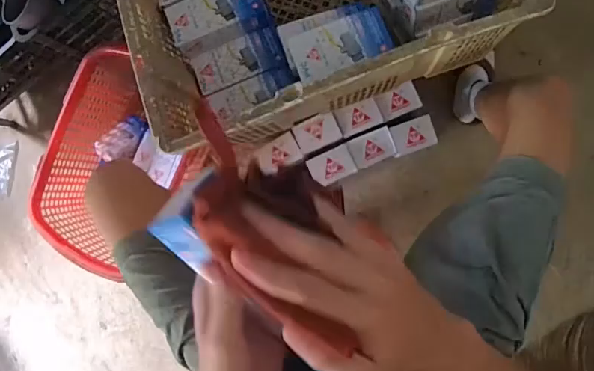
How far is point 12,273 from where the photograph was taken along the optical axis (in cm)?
113.8

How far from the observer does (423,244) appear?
0.614 m

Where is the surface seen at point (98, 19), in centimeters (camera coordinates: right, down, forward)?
(-41.6, -36.2, 87.7)

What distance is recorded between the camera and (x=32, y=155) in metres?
1.149

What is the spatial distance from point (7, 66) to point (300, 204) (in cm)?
94.4

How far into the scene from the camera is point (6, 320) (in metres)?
1.145

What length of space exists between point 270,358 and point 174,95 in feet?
1.145

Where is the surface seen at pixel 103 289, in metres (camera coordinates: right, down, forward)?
(-0.496, 0.273, 1.096)

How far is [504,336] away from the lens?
48.6 centimetres

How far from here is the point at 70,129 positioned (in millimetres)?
901

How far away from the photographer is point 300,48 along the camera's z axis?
1.797ft

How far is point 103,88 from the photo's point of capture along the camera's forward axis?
94.2cm

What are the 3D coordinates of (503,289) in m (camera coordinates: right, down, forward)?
(0.245, 0.118, 0.491)

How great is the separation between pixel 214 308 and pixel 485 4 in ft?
1.647

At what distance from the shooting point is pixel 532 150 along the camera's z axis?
1.744 ft
